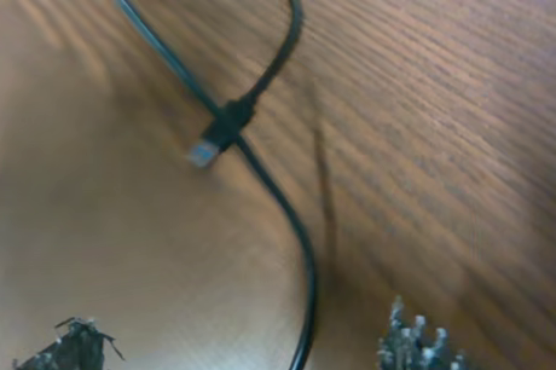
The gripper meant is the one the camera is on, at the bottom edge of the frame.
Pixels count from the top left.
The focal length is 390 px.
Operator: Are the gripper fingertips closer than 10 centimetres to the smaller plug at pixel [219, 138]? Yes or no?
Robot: no
